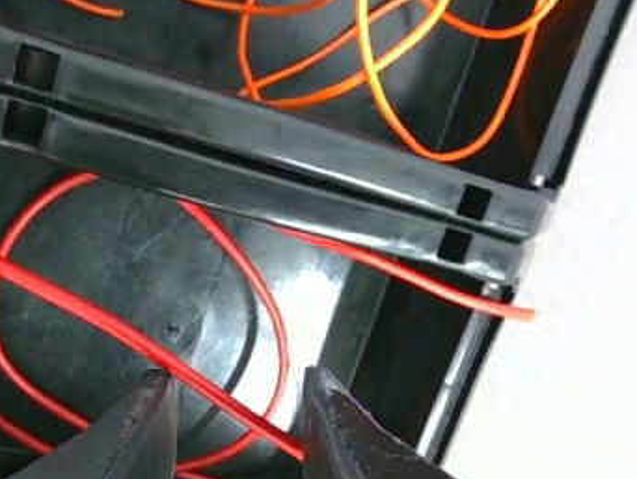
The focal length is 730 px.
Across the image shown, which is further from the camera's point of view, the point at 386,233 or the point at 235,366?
the point at 235,366

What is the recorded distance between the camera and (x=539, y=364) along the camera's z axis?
27.3 cm

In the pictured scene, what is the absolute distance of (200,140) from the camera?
0.134 meters

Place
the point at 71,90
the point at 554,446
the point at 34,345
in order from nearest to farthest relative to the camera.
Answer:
the point at 71,90, the point at 34,345, the point at 554,446

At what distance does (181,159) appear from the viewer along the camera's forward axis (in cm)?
13.5

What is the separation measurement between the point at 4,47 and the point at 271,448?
0.541ft

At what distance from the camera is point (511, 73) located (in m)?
0.217

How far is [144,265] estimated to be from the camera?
0.215 m

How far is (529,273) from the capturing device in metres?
0.262

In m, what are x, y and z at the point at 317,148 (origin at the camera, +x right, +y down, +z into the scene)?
(-0.001, -0.017, 0.142)

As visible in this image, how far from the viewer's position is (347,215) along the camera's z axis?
0.487ft

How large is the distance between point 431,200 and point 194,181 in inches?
1.92

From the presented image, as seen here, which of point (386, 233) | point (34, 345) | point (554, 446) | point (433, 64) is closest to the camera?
point (386, 233)

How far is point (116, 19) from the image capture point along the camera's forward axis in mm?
197

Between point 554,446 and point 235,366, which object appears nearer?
point 235,366

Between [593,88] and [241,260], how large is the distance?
0.109 m

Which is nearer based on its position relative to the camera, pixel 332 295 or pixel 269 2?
pixel 269 2

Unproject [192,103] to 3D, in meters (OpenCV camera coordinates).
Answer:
(-0.023, -0.025, 0.132)

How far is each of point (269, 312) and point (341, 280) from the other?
0.087ft

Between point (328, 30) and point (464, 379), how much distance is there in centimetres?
10.8

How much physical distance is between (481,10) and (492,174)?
0.176 feet

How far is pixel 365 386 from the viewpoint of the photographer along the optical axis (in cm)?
24.1

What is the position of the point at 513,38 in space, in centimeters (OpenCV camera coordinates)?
(5.5, -5.7, 21.9)
